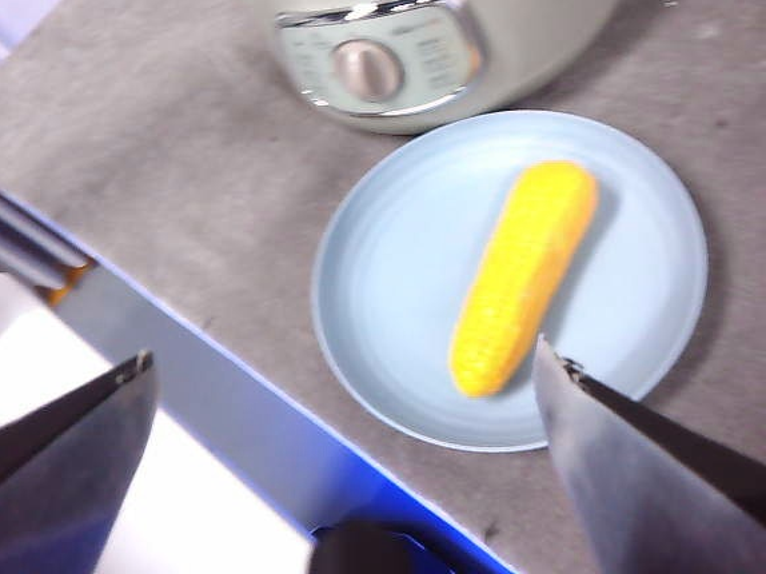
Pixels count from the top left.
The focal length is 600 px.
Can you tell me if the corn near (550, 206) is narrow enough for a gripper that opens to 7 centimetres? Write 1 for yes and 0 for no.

1

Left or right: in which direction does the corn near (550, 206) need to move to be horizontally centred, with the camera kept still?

left

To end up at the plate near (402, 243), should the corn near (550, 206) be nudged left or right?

left

